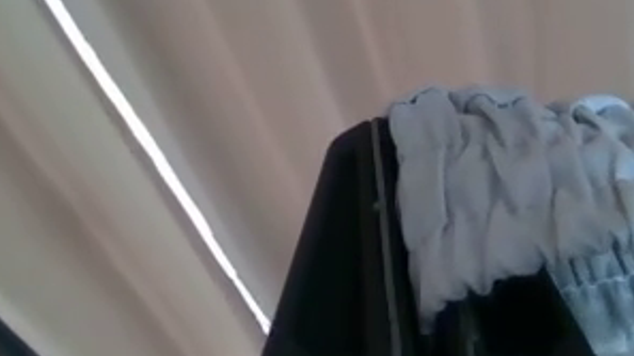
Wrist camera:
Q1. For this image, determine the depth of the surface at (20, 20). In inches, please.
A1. 24.0 in

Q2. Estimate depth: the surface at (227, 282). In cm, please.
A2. 87.5 cm

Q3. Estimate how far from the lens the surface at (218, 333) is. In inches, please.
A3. 36.7 in

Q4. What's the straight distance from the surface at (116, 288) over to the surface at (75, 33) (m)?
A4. 0.366 m

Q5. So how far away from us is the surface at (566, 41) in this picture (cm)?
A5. 83.4 cm

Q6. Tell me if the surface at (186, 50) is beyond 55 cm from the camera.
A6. yes

